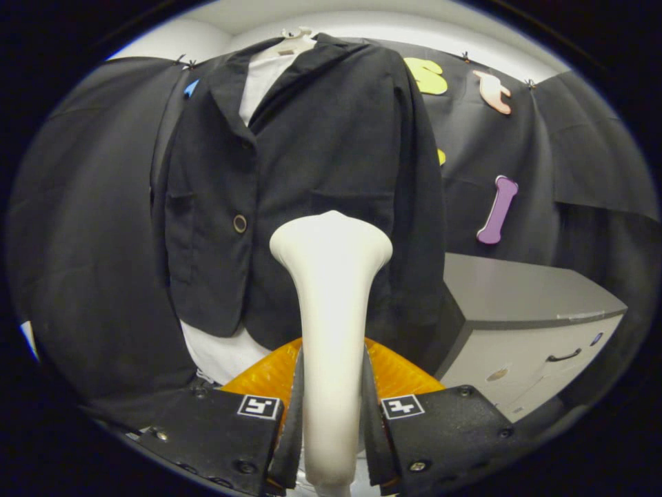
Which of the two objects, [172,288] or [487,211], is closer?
[172,288]

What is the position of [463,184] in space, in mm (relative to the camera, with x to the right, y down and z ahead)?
(446, -252, 629)

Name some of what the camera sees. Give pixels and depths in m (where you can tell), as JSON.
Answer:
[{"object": "drawer handle", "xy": [573, 355]}, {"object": "hanger", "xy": [294, 35]}, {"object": "white garment steamer", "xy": [331, 304], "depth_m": 0.119}, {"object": "white shirt hem", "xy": [220, 355], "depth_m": 0.322}, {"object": "black jacket", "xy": [303, 179], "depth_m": 0.245}]

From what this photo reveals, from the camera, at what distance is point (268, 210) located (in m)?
0.254

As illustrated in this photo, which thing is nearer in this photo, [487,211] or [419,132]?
[419,132]

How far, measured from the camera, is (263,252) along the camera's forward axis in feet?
0.871

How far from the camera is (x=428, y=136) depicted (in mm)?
234

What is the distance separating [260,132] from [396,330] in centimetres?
37.3

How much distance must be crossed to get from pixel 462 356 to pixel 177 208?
1.547 feet

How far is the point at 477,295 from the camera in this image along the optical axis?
24.5 cm

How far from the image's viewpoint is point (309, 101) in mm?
231

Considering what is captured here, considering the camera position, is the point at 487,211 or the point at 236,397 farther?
the point at 487,211

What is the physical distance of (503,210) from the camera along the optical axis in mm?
634

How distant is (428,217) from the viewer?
25.2 cm

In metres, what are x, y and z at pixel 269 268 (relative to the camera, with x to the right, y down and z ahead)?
(-0.076, 0.029, 0.267)

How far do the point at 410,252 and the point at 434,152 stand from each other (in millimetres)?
154

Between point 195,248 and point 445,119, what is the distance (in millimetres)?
835

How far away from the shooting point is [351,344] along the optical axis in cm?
11.0
